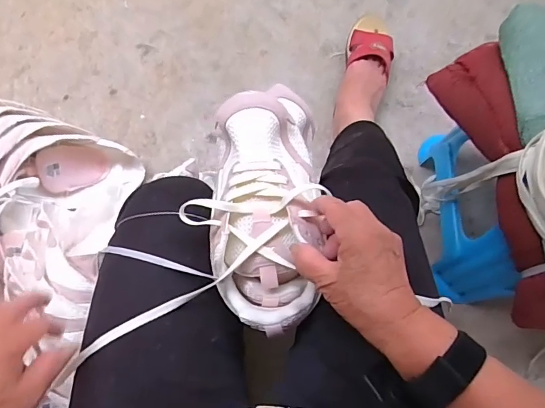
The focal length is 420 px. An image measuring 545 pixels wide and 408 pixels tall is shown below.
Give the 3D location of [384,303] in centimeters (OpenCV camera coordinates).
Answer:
(8.0, 7.2, 29.6)

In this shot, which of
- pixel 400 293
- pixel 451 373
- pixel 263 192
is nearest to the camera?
pixel 451 373

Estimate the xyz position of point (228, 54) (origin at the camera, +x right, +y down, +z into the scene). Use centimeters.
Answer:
(-9.0, -30.2, 85.1)

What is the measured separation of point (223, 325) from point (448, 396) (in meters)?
0.219

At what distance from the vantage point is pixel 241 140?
1.272 feet

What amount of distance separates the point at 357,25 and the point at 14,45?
701 mm

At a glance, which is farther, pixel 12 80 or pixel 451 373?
pixel 12 80

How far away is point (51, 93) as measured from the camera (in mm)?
849

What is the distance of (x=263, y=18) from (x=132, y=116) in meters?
0.342

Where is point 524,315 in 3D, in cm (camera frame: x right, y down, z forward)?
(30.6, 13.5, 50.0)

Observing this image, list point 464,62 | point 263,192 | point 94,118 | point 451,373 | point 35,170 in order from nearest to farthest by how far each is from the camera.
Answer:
point 451,373
point 263,192
point 464,62
point 35,170
point 94,118

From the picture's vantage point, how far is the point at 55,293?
48.3cm

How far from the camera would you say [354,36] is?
2.709 ft

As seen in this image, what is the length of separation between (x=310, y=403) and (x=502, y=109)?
0.394 metres

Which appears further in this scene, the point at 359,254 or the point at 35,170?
the point at 35,170

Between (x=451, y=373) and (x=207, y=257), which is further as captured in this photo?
(x=207, y=257)

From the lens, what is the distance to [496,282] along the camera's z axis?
59.2 centimetres

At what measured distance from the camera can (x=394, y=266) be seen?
0.311m

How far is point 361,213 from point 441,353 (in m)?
0.118

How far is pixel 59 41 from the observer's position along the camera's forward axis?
2.867 ft

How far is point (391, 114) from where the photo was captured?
32.29 inches

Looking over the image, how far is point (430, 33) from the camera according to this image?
85.1 cm

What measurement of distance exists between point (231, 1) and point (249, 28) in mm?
76
